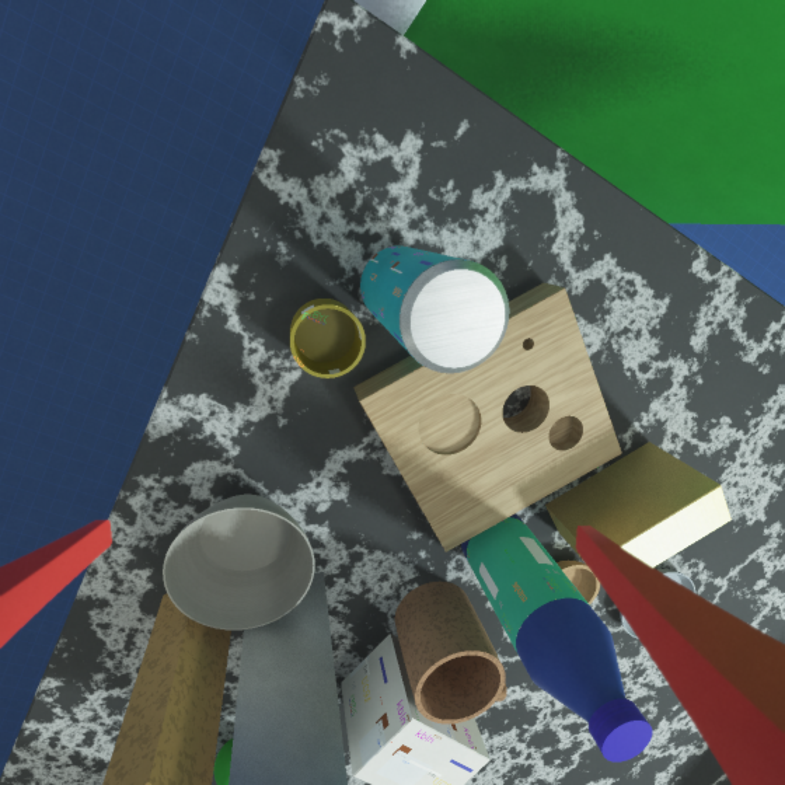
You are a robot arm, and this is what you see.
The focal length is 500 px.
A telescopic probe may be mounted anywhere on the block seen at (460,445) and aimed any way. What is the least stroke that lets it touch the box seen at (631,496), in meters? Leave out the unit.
0.030
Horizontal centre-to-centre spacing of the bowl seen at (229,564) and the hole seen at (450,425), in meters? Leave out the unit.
0.175
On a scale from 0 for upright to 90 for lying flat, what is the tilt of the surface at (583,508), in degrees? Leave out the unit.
0
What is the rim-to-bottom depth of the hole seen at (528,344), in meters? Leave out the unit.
0.009
